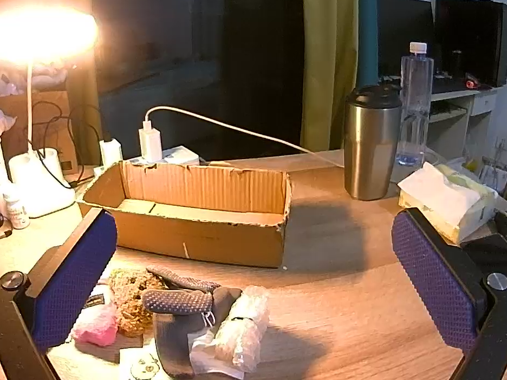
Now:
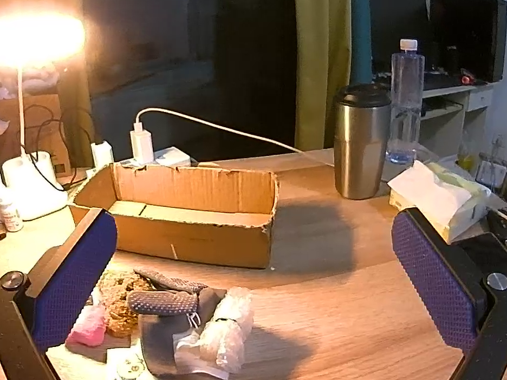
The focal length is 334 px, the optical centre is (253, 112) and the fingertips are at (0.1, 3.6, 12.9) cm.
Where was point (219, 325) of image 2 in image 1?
[236, 324]
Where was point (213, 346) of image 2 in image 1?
[230, 346]
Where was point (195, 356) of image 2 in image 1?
[209, 356]
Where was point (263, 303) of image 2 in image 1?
[277, 303]
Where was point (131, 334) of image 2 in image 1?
[144, 333]
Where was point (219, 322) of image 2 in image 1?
[235, 321]
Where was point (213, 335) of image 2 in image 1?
[229, 334]
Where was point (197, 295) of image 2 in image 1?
[211, 294]
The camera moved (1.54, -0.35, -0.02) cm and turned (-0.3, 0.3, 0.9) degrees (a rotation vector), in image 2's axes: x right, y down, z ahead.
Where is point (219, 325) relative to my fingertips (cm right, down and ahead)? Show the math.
Match in image 1: (236, 324)
Lens distortion: too large to triangulate
Depth ≈ 23.7 cm
Right of the camera ≈ -2.8 cm
Down from the camera ≈ 17.9 cm
Offset = (right, down, depth) - fingertips = (-2.8, 17.9, 23.7) - (0.1, 3.6, 12.9) = (-2.9, 14.3, 10.8) cm
Between the fingers? no
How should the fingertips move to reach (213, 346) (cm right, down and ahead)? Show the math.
Match in image 1: (230, 346)
Lens distortion: too large to triangulate
Depth ≈ 21.9 cm
Right of the camera ≈ -3.2 cm
Down from the camera ≈ 18.9 cm
Offset = (right, down, depth) - fingertips = (-3.2, 18.9, 21.9) - (0.1, 3.6, 12.9) = (-3.3, 15.3, 9.0) cm
Between the fingers? no
